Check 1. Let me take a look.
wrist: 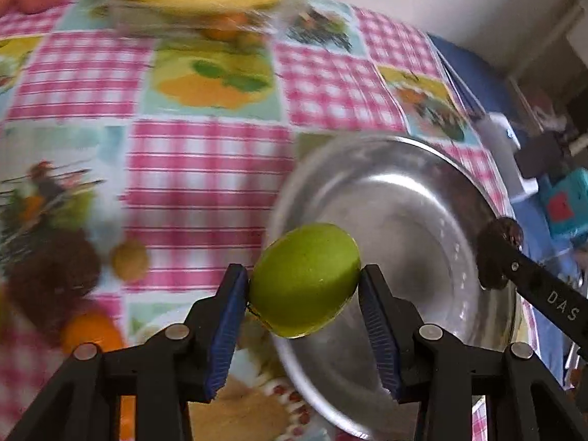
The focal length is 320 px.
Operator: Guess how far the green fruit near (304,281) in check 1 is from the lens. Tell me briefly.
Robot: In camera coordinates, the green fruit near (304,281) in check 1 has a depth of 10.6 centimetres.
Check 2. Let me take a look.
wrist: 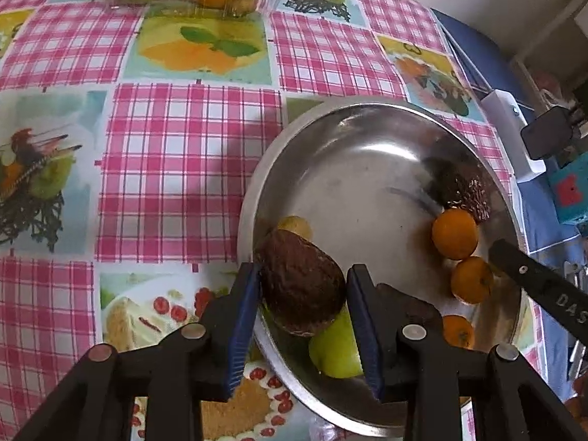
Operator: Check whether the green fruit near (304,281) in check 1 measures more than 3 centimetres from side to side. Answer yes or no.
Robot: yes
